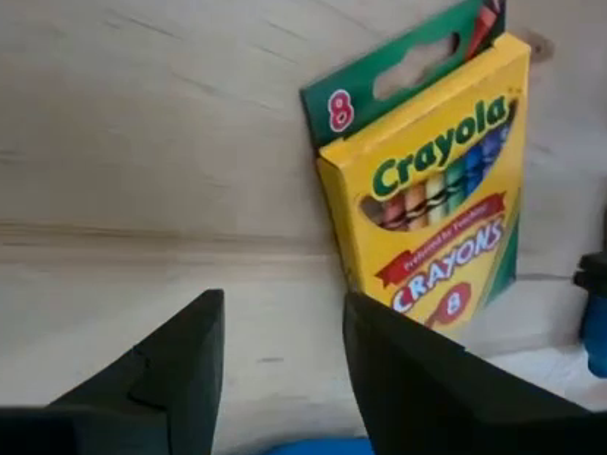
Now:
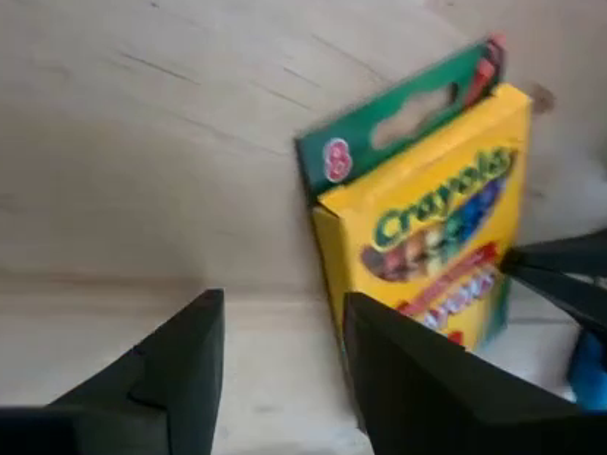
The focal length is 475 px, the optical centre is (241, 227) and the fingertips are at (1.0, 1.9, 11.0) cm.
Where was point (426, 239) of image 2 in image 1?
[427, 189]
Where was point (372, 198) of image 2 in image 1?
[371, 148]
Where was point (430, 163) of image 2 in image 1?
[429, 113]
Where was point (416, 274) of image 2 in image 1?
[418, 223]
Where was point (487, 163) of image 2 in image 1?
[486, 112]
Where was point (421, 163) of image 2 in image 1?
[421, 113]
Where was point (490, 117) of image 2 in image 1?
[490, 67]
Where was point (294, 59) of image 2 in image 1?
[280, 15]
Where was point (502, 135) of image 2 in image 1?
[502, 84]
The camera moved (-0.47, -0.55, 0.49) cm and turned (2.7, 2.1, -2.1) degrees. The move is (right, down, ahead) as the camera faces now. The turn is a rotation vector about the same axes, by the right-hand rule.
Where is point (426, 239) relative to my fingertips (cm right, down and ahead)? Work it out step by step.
In image 1: (427, 189)
Lens distortion: small
Without the rotation = (427, 189) rotated by (-2.7, -2.1, 2.1) degrees = (408, 218)
Disparity in y = 218 - 239 = -21 px
Pixels from centre = 218 - 227 = -9 px
Depth = (focal length · move down - pixels from centre · move ahead) / disparity = (475 · (-0.55) - (-9) · 0.49) / (-21) = (-261.25 - (-4.41)) / (-21) = -256.84 / (-21) = 12.2 cm
Right of the camera = (x - centre x) · depth / focal length = (426 - 241) · 12.2 / 475 = 4.8 cm
Down from the camera = (y - centre y) · depth / focal length = (239 - 227) · 12.2 / 475 = 0.3 cm
From the fingertips = (right, down, depth) - fingertips = (4.8, 0.3, 12.2) - (1.0, 1.9, 11.0) = (3.8, -1.6, 1.2) cm
Between the fingers? no
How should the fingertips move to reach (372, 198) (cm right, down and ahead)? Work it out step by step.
In image 1: (371, 148)
Lens distortion: small
Without the rotation = (371, 148) rotated by (-2.7, -2.1, 2.1) degrees = (354, 176)
Disparity in y = 176 - 198 = -22 px
Pixels from centre = 176 - 227 = -51 px
Depth = (focal length · move down - pixels from centre · move ahead) / disparity = (475 · (-0.55) - (-51) · 0.49) / (-22) = (-261.25 - (-24.99)) / (-22) = -236.26 / (-22) = 10.7 cm
Right of the camera = (x - centre x) · depth / focal length = (372 - 241) · 10.7 / 475 = 3.0 cm
Down from the camera = (y - centre y) · depth / focal length = (198 - 227) · 10.7 / 475 = -0.7 cm
From the fingertips = (right, down, depth) - fingertips = (3.0, -0.7, 10.7) - (1.0, 1.9, 11.0) = (2.0, -2.6, -0.3) cm
Between the fingers? no
